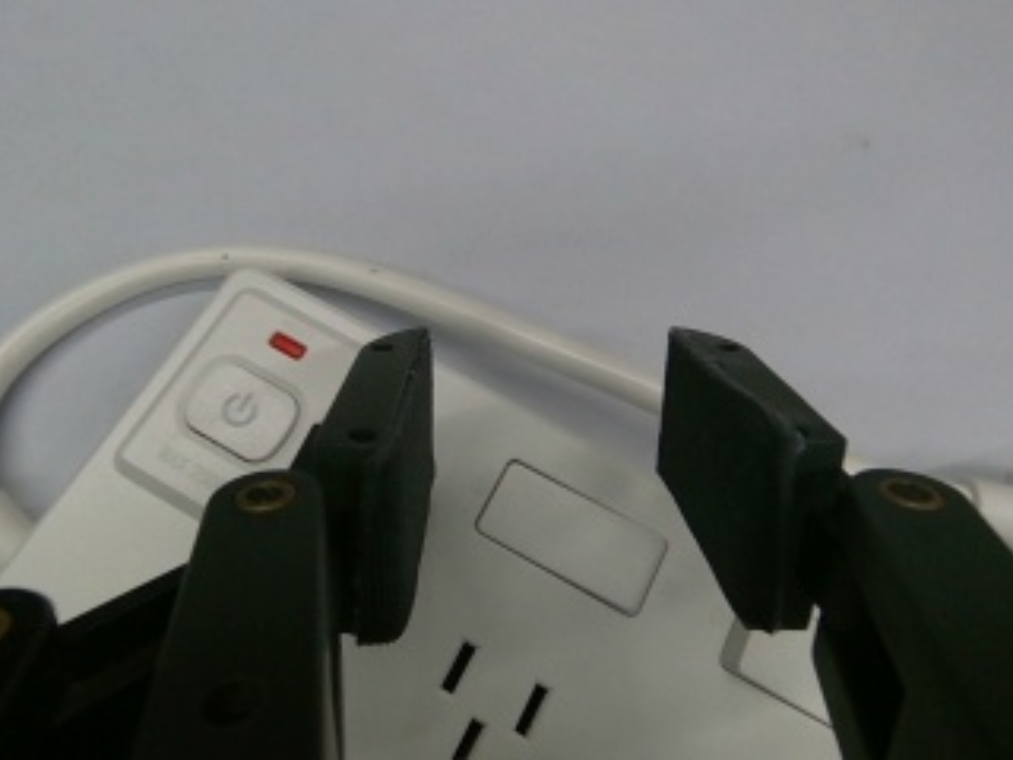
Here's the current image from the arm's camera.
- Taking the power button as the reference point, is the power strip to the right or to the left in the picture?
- right
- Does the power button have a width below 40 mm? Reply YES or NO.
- YES
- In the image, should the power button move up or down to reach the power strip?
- down
